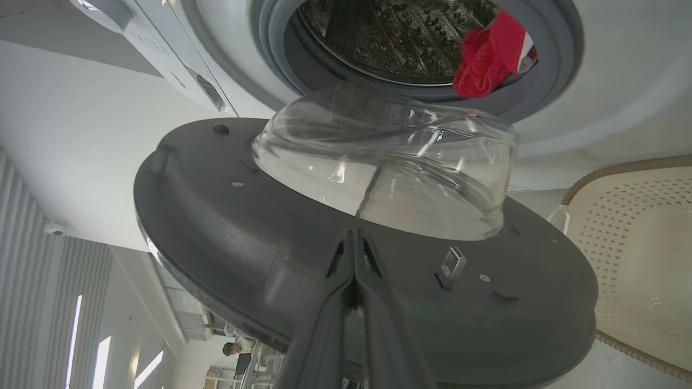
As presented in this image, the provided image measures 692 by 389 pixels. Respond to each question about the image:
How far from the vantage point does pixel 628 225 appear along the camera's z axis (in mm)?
375

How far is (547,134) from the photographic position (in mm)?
350

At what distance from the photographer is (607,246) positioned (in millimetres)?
388

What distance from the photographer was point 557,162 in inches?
16.70

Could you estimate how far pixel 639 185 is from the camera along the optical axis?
356 mm

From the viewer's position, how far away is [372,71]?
44.4 centimetres

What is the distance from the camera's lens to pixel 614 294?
374mm
